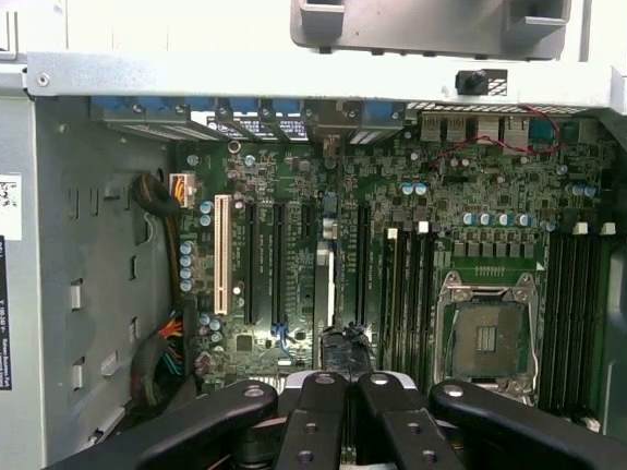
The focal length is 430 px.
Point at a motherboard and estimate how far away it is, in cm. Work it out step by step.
Location: (412, 240)
Edges: (181, 249), (601, 264)
Size in the image = √((601 − 181)² + (264 − 249)²) = 420 px
Actual size ≈ 31.0 cm
Distance = focal length × actual size / size in the image = 430 × 31.0 / 420 = 31.7 cm
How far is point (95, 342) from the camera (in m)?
0.218
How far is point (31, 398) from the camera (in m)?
0.177
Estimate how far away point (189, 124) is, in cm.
21.5
